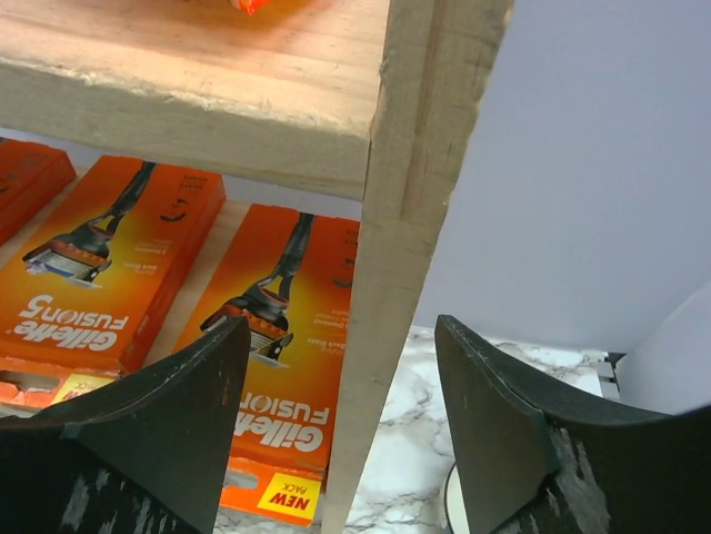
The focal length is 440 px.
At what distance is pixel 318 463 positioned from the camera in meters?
0.211

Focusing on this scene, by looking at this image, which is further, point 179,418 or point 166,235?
point 166,235

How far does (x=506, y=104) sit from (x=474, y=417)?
0.302 metres

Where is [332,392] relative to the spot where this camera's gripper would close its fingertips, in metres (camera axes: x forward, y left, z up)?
(0.088, 0.008, -0.047)

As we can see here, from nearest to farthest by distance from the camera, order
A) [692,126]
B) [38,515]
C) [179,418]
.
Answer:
[38,515], [179,418], [692,126]

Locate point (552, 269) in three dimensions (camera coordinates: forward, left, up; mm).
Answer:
(464, -208, 0)

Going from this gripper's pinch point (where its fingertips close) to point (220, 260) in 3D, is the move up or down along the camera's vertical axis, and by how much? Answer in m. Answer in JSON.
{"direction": "up", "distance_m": 0.026}

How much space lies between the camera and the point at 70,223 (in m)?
0.303

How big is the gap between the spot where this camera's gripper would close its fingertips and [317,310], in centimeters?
12.5

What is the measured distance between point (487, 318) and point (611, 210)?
0.639 feet

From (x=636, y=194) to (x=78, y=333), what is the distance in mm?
441

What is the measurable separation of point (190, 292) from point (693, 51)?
0.379 metres

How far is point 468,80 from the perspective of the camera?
6.2 cm

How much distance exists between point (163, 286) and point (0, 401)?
0.101m

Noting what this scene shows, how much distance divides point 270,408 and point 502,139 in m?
0.279

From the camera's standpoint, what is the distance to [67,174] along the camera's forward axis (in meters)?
0.355

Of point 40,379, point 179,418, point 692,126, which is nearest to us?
point 179,418

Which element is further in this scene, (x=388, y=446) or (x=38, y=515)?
(x=388, y=446)

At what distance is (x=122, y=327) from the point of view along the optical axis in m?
0.251

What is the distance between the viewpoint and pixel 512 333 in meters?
0.552

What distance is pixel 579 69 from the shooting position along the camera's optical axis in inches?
12.30

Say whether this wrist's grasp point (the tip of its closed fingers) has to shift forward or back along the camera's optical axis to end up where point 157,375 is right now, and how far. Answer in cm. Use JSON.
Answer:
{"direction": "back", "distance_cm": 5.5}

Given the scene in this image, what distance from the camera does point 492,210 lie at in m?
0.416

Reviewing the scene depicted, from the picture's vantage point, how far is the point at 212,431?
111 millimetres

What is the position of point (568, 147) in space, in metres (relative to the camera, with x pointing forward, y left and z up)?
(0.359, -0.174, 0.101)

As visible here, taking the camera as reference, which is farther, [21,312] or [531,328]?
[531,328]

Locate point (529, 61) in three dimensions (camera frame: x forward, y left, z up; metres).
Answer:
(0.313, -0.124, 0.150)
